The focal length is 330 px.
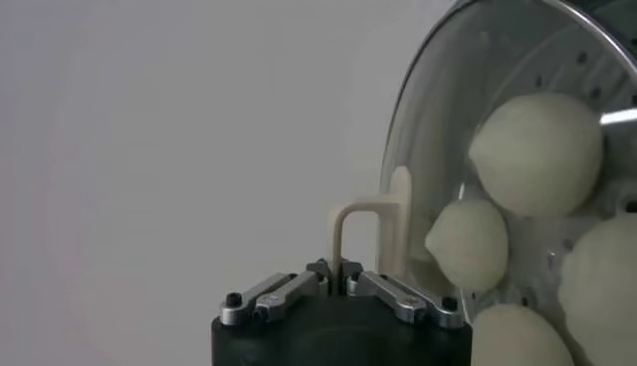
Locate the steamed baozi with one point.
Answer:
(537, 154)

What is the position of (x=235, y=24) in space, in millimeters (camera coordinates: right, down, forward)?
(-121, -228, 464)

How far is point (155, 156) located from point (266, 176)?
0.535 feet

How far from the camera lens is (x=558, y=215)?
198 millimetres

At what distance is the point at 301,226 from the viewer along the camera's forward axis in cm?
48.6

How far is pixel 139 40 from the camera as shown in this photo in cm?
46.0

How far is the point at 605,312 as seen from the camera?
0.124m

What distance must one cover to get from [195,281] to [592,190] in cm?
47.7

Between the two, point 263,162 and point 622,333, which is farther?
point 263,162

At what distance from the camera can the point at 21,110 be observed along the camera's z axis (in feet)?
1.493

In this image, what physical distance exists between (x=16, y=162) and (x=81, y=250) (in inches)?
5.96

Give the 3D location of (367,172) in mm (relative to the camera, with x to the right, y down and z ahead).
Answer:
(70, -17, 481)

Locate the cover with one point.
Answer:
[438,109]

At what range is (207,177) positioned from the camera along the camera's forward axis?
1.571 feet

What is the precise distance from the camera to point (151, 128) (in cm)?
47.1

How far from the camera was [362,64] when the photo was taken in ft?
1.553

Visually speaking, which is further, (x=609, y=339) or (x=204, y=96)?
(x=204, y=96)

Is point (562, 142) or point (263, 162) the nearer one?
point (562, 142)

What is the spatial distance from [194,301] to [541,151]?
47.8 cm
